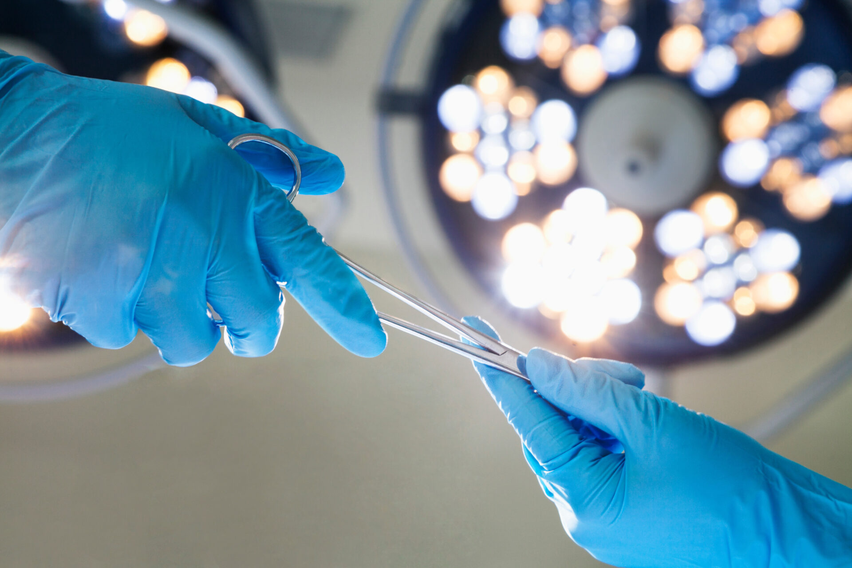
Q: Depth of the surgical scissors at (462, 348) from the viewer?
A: 229 millimetres
